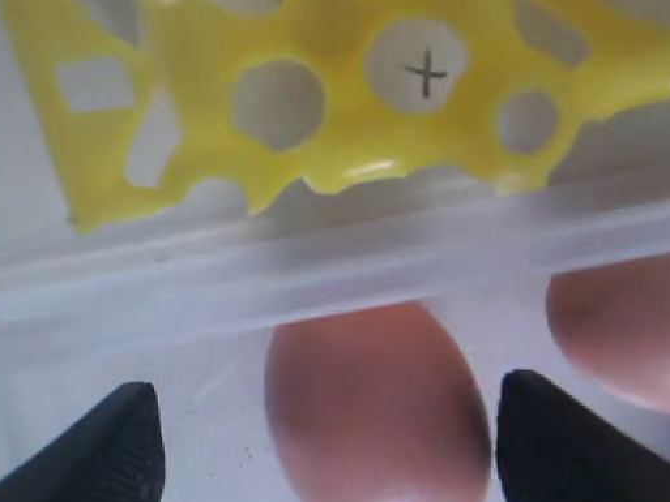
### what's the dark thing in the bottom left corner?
a black gripper fingertip

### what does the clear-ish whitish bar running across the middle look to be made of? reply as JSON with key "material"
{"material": "plastic"}

### When you look at this photo, can you tell me which of the two, the surface at (656, 33) or the surface at (183, 288), is positioned farther away from the camera that took it?
The surface at (183, 288) is the farther one.

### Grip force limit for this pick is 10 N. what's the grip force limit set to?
The grip force limit is 10 N.

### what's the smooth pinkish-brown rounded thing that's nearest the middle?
It looks like a brown egg.

